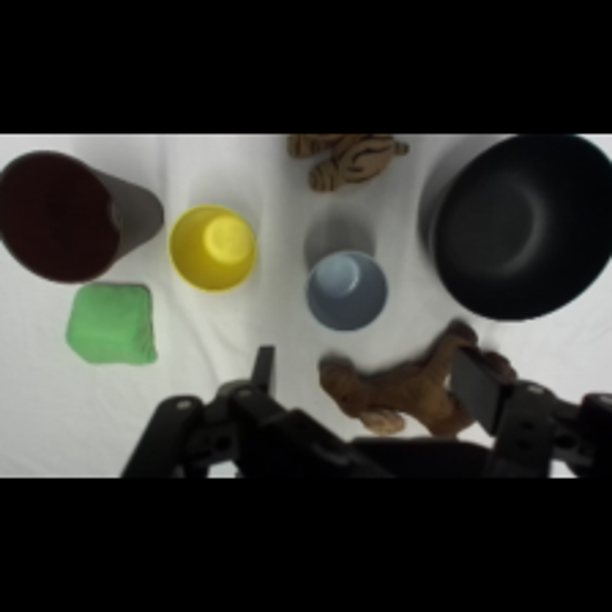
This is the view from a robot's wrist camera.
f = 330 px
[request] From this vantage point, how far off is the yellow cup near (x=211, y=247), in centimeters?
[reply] 36.5 centimeters
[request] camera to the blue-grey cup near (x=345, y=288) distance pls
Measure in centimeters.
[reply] 38.2 centimeters
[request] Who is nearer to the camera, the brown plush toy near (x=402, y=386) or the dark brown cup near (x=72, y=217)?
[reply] the dark brown cup
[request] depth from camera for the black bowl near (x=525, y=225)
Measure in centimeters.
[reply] 36.4 centimeters
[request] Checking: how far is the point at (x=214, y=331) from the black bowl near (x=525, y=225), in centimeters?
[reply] 37.4 centimeters
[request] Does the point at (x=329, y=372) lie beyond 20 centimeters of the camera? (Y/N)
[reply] Y
